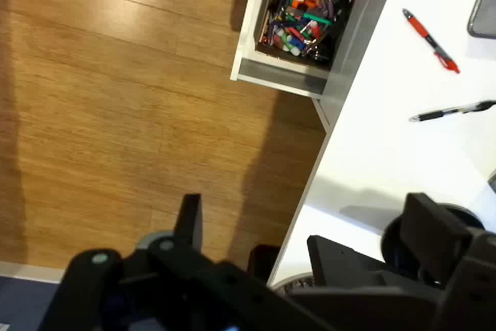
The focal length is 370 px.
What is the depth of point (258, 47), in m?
0.922
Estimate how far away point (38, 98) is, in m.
1.405
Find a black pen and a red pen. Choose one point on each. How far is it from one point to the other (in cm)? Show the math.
Black pen: at (481, 106), depth ~ 62.9 cm
Red pen: at (447, 62), depth ~ 60.3 cm
Gap across the image ~ 9.8 cm
Depth gap = 62.9 - 60.3 = 2.6 cm
Straight-line distance = sqrt(gap across the image**2 + depth gap**2) = sqrt(9.8**2 + 2.6**2) = 10.1 cm
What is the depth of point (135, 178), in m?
1.555
